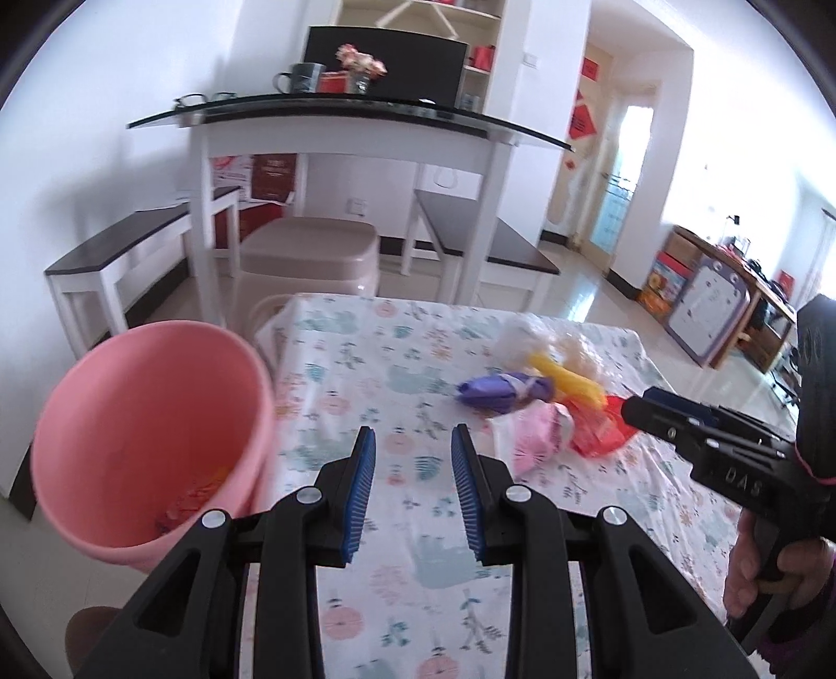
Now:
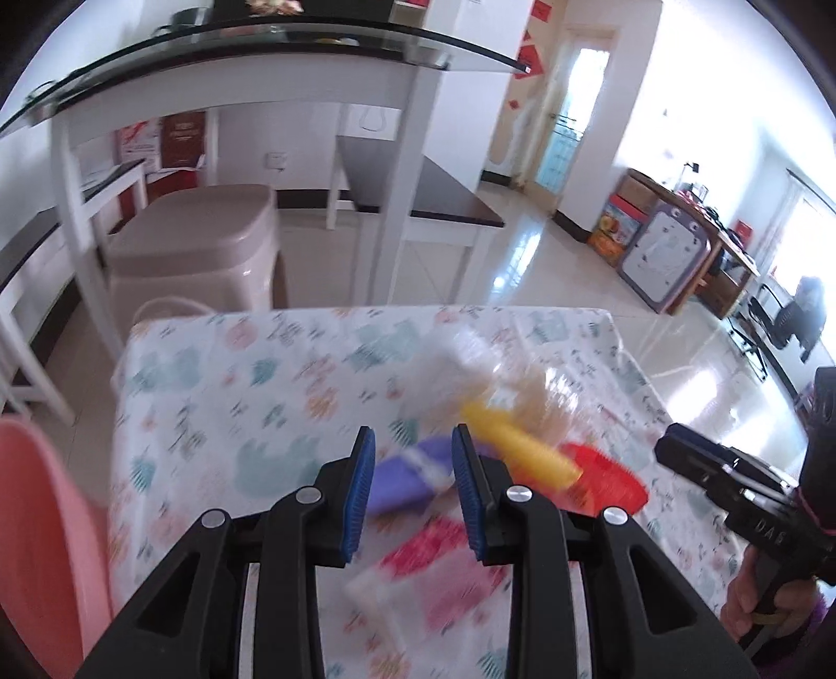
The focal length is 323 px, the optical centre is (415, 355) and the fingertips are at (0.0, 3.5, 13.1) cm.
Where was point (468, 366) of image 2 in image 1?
[534, 332]
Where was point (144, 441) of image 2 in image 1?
[315, 355]
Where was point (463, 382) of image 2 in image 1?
[531, 342]
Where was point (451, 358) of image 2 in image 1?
[523, 327]
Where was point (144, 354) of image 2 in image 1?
[311, 310]
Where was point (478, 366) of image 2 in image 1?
[540, 334]
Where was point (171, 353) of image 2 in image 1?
[332, 312]
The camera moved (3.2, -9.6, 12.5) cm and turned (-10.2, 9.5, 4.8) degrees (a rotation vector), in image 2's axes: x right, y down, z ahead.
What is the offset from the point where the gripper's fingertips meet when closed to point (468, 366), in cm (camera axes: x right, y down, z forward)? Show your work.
In image 1: (534, 332)
Lens distortion: small
With the camera's turn undone = (534, 332) rotated by (10.2, -9.5, -4.8) degrees = (474, 268)
Disparity in y = 268 - 366 = -98 px
Pixels from centre = 268 - 355 = -87 px
Depth = (focal length × move down - pixels from centre × move ahead) / disparity = (323 × (-9.6) - (-87) × 12.5) / (-98) = (-3100.8 - (-1087.5)) / (-98) = -2013.3 / (-98) = 20.5 cm
Right of the camera = (x - centre x) × depth / focal length = (468 - 415) × 20.5 / 323 = 3.4 cm
Down from the camera = (y - centre y) × depth / focal length = (366 - 355) × 20.5 / 323 = 0.7 cm
From the fingertips = (right, down, depth) - fingertips = (3.4, 0.7, 20.5) - (0.0, 3.5, 13.1) = (3.4, -2.8, 7.4) cm
Is that point where the fingertips would close? no
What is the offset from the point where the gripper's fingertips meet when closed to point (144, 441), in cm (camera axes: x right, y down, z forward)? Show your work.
In image 1: (315, 355)
Lens distortion: too large to triangulate
Estimated depth ≈ 14.8 cm
Right of the camera ≈ -17.5 cm
Down from the camera ≈ 5.6 cm
From the fingertips = (right, down, depth) - fingertips = (-17.5, 5.6, 14.8) - (0.0, 3.5, 13.1) = (-17.5, 2.1, 1.7) cm
Is that point where the fingertips would close? no
